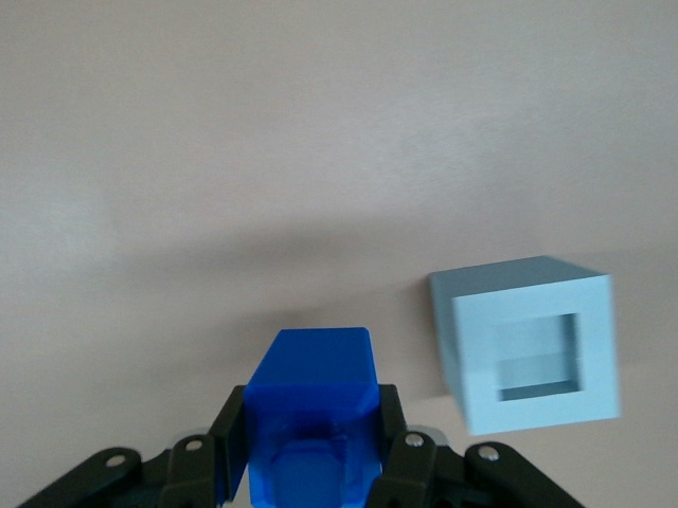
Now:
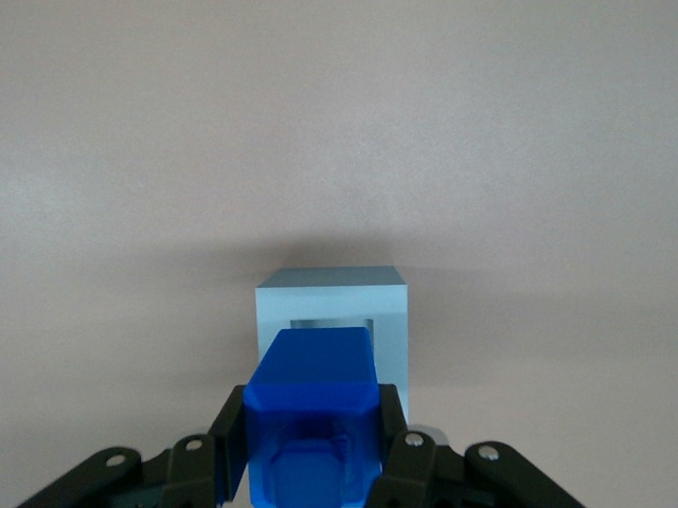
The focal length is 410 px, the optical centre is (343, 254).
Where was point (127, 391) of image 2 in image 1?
hidden
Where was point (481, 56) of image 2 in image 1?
[616, 32]
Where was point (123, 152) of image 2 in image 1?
[258, 178]
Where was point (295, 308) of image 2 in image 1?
[491, 314]
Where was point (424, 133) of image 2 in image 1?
[562, 120]
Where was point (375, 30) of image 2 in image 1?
[504, 20]
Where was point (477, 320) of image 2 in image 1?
[629, 300]
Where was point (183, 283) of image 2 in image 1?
[332, 300]
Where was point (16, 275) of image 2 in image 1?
[164, 313]
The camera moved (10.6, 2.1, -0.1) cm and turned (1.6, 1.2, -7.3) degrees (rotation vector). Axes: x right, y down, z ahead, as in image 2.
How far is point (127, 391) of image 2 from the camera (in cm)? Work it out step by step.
In image 1: hidden, so can't triangulate
Estimated depth ~ 33.4 cm
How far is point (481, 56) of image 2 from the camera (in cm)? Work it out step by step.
In image 1: (616, 32)
Lens distortion: small
Without the rotation = (616, 32) rotated by (-1.6, -1.2, 7.3) degrees = (625, 84)
Parallax in x = 625 - 481 = 144 px
Pixels from centre = 625 - 343 = 282 px
Depth = (focal length * move right - pixels from centre * move ahead) / parallax = (410 * 10.6 - 282 * (-0.1)) / 144 = (4346 - (-28.2)) / 144 = 4374.2 / 144 = 30.4 cm
